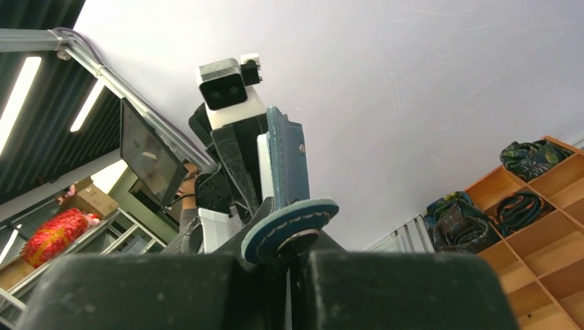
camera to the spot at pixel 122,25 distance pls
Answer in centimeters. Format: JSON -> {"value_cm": 67.3}
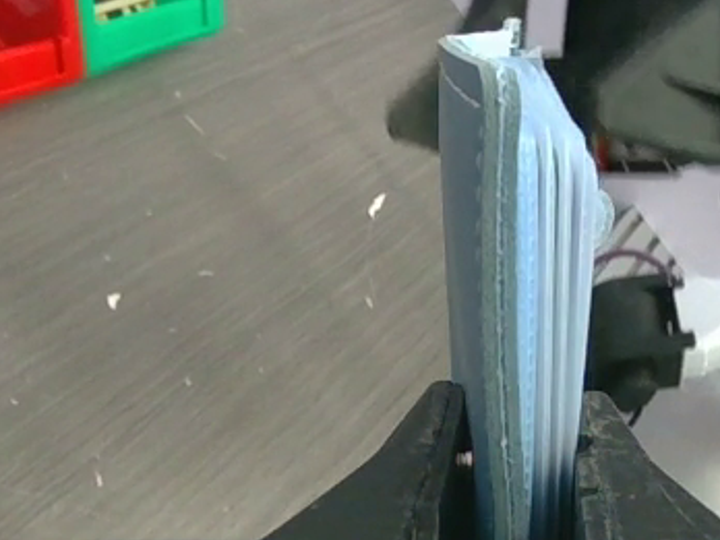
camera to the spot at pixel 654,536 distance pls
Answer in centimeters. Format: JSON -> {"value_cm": 8.0}
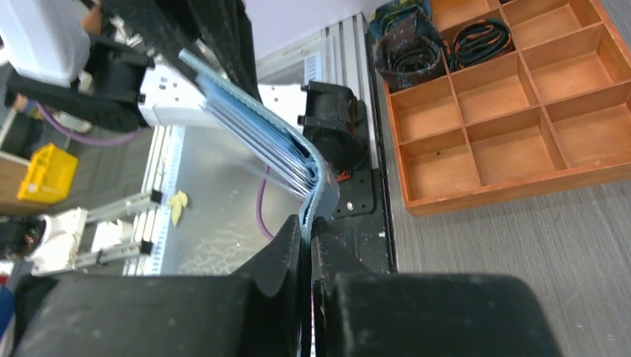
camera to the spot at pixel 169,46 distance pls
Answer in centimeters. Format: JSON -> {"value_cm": 15.3}
